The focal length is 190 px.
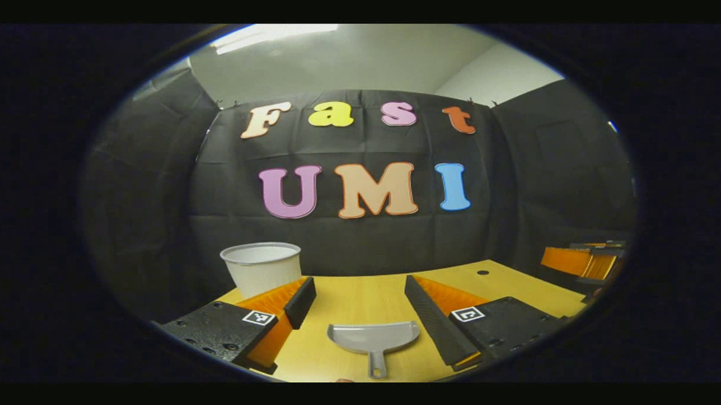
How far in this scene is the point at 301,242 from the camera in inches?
24.62

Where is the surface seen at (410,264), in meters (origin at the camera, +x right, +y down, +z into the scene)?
(0.183, 0.251, 0.625)

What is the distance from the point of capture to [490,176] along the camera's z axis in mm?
667

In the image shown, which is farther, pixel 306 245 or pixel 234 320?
pixel 306 245

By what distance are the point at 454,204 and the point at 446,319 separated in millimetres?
683

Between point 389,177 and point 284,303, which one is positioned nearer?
point 284,303

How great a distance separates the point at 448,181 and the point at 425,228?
0.236 m

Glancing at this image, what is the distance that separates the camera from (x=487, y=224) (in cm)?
65.2

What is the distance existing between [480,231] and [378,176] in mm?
490

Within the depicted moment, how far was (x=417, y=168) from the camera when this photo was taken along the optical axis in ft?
2.272

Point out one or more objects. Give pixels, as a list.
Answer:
- yellow wooden desktop [363, 296]
- white ribbed garbage bin [262, 268]
- grey dustpan [375, 340]

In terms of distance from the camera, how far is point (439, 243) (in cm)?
64.0

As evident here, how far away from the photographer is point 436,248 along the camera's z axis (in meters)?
0.637

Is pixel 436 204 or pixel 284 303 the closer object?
pixel 284 303

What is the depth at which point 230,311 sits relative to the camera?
63 mm

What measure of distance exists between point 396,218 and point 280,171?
48.4 centimetres

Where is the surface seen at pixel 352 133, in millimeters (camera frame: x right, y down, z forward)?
(-30, -313, 707)

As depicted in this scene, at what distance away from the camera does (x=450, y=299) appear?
0.302ft
